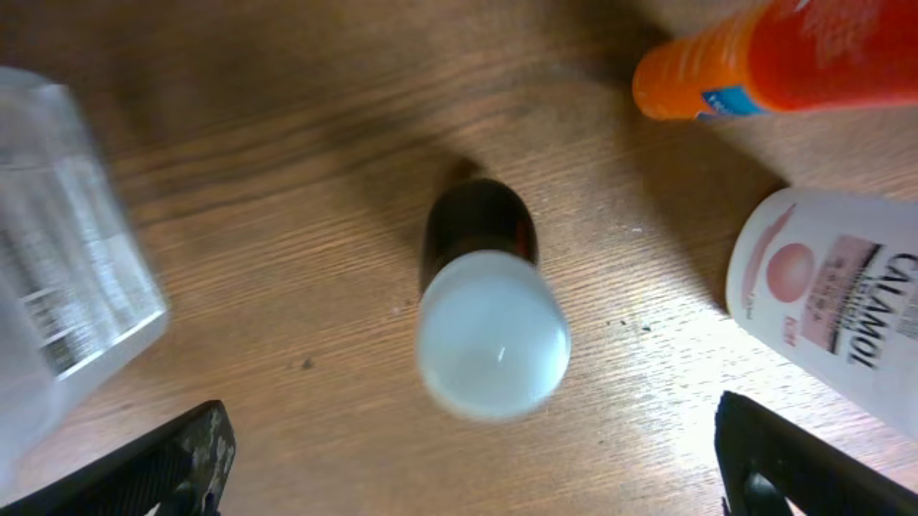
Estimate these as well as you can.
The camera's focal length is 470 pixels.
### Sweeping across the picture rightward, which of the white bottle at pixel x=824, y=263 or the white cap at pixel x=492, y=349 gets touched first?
the white cap

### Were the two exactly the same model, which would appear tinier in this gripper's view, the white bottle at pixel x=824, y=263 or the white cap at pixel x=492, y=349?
the white bottle

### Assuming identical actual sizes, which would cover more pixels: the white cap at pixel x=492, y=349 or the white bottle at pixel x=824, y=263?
the white cap

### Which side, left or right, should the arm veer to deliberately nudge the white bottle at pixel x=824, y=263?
right

